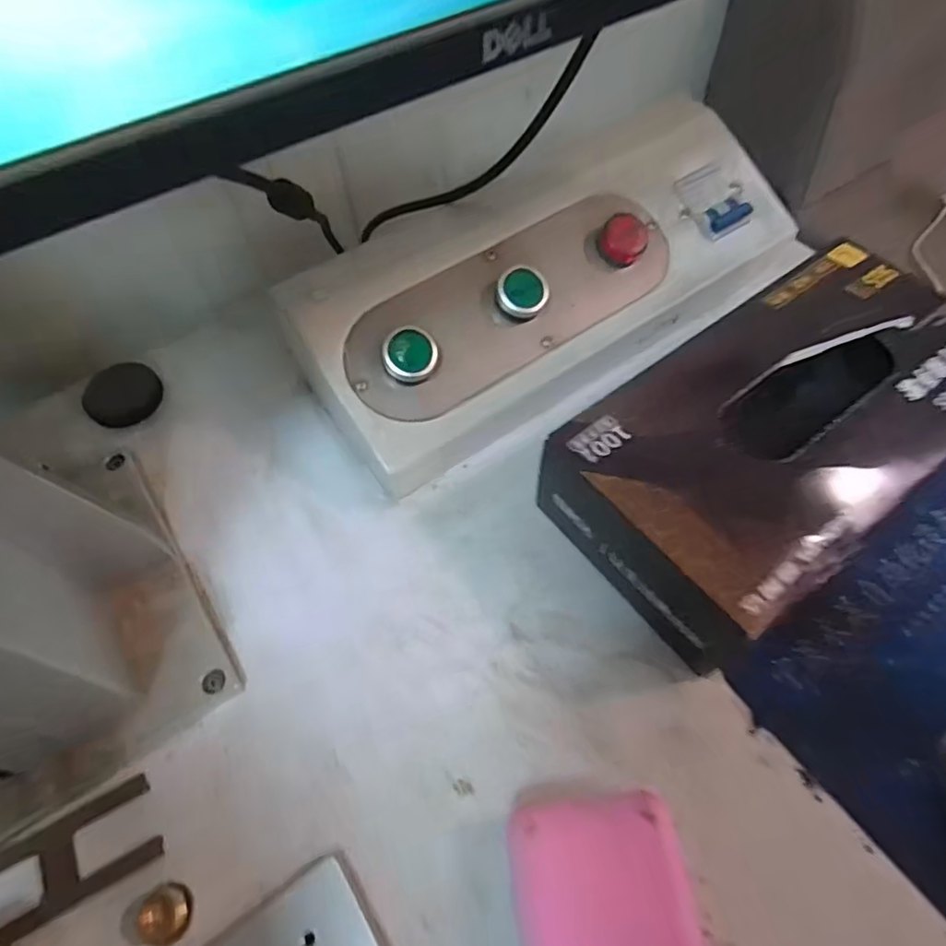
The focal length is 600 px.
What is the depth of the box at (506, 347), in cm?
36.4
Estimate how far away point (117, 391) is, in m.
0.365
